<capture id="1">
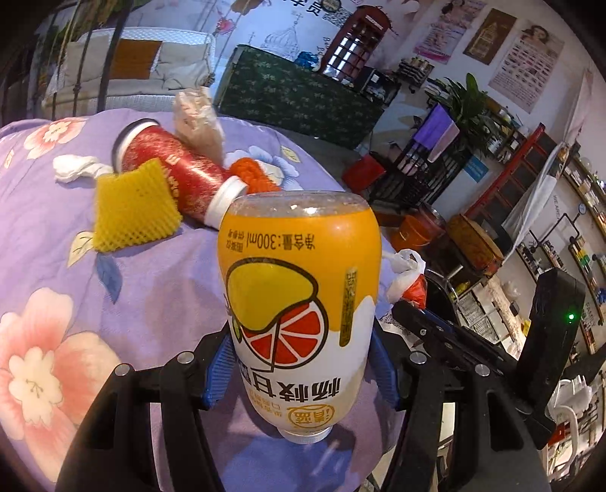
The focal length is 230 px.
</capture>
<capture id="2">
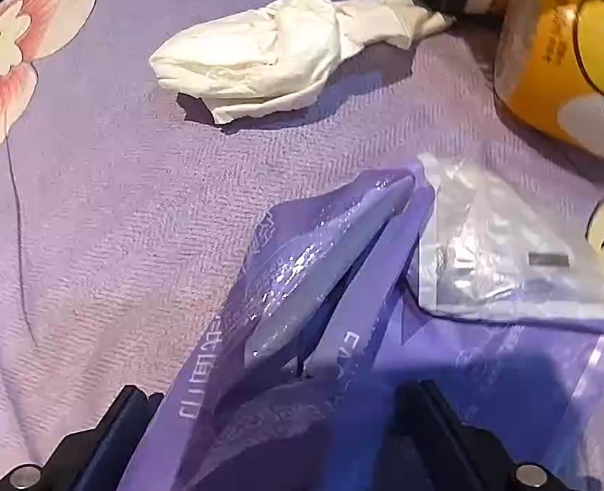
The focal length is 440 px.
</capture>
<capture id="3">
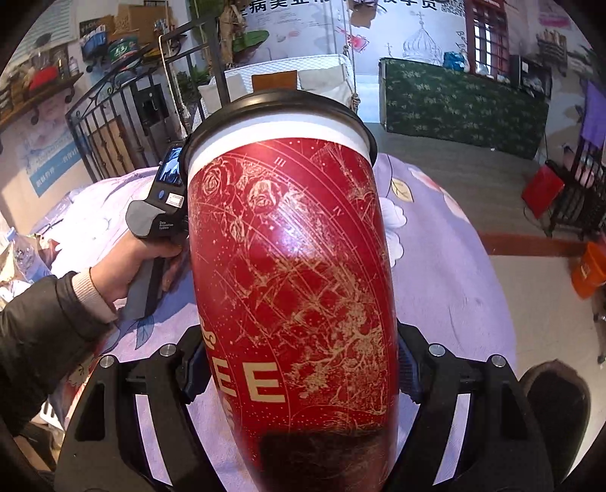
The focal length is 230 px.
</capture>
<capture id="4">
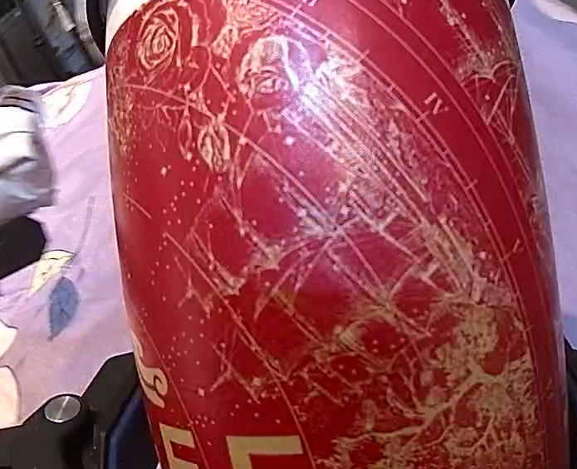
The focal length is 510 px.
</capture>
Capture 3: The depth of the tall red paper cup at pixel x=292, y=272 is 65 millimetres.
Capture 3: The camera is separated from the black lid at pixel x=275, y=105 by 75 millimetres.
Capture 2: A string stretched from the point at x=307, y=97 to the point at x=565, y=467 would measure 121 millimetres.
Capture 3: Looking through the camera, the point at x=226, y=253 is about 69 millimetres away.
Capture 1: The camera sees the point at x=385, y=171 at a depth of 1708 millimetres.
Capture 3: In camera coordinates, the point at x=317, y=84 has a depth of 1488 millimetres.
